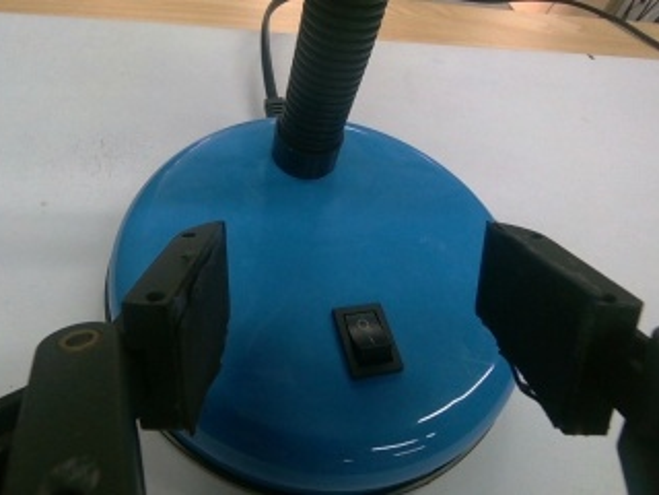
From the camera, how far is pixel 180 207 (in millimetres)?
143

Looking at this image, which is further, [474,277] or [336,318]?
[474,277]

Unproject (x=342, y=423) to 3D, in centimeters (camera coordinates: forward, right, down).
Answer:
(11.5, 0.3, 4.5)

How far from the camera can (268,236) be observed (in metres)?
0.143

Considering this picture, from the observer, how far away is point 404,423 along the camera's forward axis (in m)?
0.118

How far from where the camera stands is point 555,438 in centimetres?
14.8

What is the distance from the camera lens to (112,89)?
209 mm

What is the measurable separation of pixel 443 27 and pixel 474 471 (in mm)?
322

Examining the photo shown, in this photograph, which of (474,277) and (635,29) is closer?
(474,277)

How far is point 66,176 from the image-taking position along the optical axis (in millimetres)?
173

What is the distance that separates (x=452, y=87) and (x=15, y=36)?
0.778 feet

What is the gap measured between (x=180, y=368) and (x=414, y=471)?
80 millimetres

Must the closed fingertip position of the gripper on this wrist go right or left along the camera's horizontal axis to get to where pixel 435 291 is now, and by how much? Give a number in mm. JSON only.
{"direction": "right", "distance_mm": 29}

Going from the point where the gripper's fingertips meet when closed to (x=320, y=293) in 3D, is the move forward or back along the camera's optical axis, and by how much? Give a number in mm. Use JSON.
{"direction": "forward", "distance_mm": 22}

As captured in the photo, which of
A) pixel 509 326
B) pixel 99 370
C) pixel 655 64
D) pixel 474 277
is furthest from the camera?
pixel 655 64

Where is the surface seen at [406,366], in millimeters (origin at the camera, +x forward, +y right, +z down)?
(126, 21, 33)

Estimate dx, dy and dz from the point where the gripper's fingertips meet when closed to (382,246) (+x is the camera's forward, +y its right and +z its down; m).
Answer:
(0.037, 0.012, -0.002)

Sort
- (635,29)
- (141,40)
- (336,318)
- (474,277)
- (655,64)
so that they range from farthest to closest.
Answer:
(635,29), (655,64), (141,40), (474,277), (336,318)

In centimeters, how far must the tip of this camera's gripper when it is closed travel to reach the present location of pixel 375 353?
3.1

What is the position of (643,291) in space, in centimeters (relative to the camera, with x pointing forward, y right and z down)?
(19.6, 13.4, 1.9)

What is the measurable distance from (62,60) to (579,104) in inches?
11.58

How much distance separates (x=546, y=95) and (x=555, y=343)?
9.78 inches

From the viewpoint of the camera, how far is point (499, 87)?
0.900 feet

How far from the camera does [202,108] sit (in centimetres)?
21.4

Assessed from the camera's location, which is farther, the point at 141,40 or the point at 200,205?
the point at 141,40

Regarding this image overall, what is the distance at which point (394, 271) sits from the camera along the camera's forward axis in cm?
14.4

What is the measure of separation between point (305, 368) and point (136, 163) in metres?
0.119
